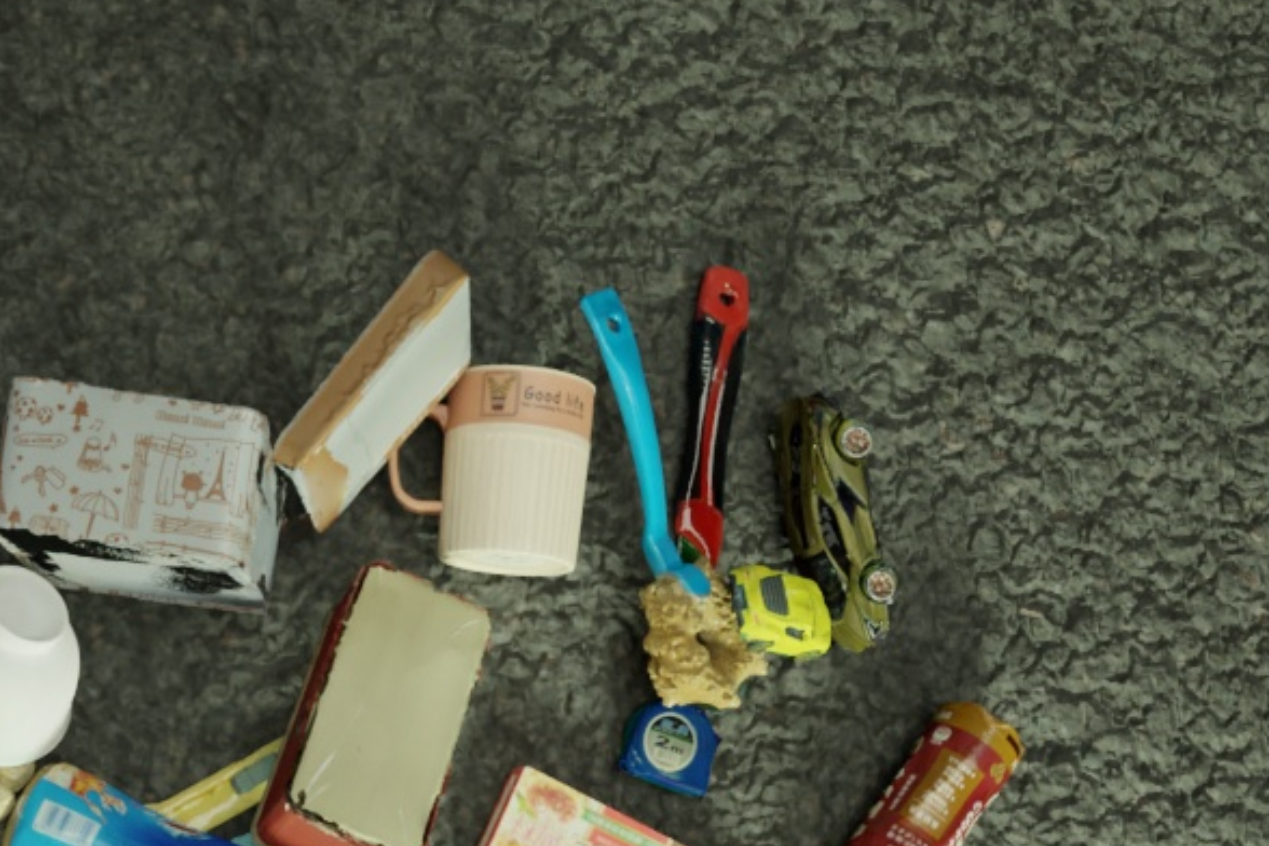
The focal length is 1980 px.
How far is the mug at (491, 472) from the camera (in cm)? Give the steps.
Edge pixels: (491, 364), (491, 575)
Real size: about 12.0 cm
Apparent size = 575 - 364 = 211 px
Distance = focal length * real size / apparent size = 1980 * 12.0 / 211 = 112.6 cm
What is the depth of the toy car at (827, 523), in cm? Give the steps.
Edge pixels: (809, 395), (857, 653)
Real size: about 15.7 cm
Apparent size = sqrt((857 - 809)^2 + (653 - 395)^2) = 262 px
Distance = focal length * real size / apparent size = 1980 * 15.7 / 262 = 118.6 cm
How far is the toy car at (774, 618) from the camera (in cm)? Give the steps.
Edge pixels: (734, 611), (829, 611)
Real size: about 5.5 cm
Apparent size = 829 - 734 = 95 px
Distance = focal length * real size / apparent size = 1980 * 5.5 / 95 = 114.6 cm
